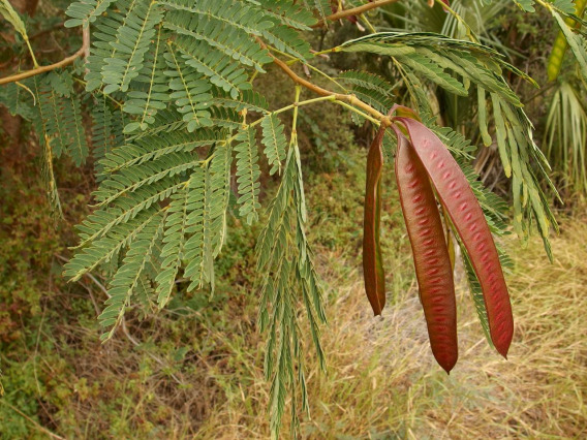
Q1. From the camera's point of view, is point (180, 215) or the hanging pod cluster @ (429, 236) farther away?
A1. Point (180, 215) is further away.

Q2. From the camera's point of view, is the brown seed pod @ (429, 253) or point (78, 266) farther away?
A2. Point (78, 266) is further away.

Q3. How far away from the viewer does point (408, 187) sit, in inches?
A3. The camera is 17.2 in from point (408, 187).

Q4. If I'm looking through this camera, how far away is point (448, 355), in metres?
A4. It's 0.455 m away.

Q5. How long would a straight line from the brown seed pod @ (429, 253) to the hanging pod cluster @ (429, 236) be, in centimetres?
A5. Around 1.0 cm, point to point.

